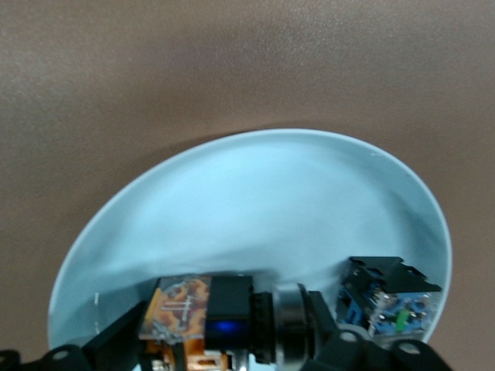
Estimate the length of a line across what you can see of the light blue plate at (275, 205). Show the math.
Real size ≈ 15.4 cm
Edges: (74, 243), (445, 221)
Apparent size = √((445 − 74)² + (243 − 221)²) = 372 px
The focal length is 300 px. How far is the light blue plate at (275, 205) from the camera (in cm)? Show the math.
Depth = focal length × real size ÷ apparent size = 300 × 15.4 ÷ 372 = 12.4 cm
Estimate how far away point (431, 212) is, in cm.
13.6
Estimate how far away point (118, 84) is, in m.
0.106
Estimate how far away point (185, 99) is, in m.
0.112
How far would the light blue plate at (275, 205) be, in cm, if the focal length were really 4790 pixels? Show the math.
Depth = focal length × real size ÷ apparent size = 4790 × 15.4 ÷ 372 = 198.3 cm
